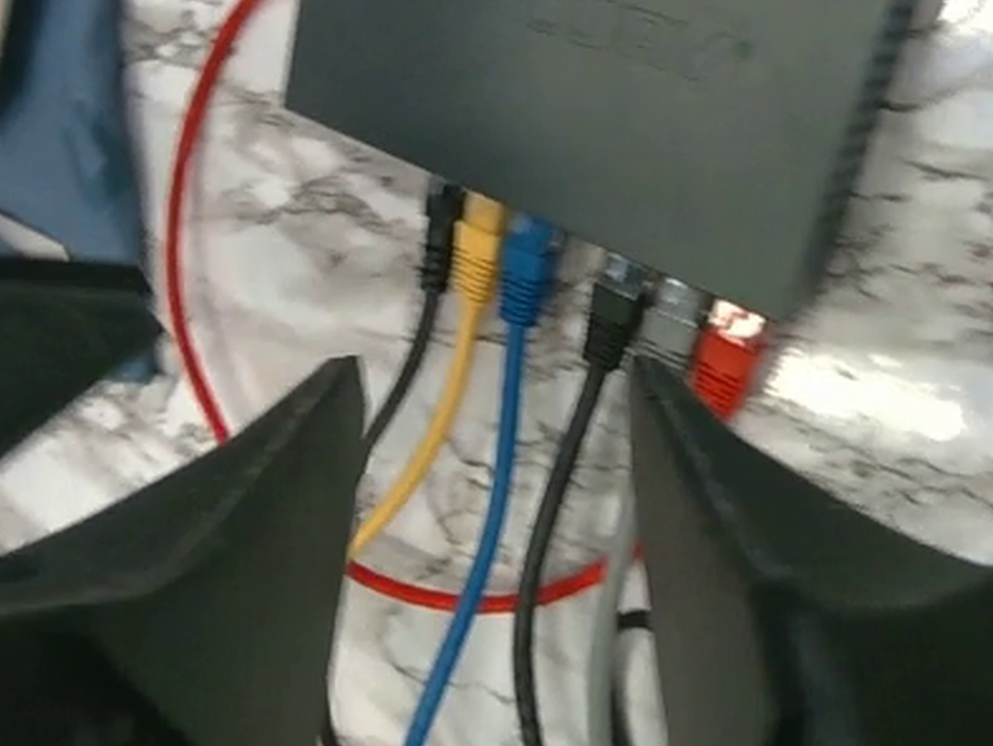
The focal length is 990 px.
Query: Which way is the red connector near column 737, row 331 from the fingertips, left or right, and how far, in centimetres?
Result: right: 5.4 cm
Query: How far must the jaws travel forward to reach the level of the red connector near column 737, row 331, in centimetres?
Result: approx. 5.2 cm
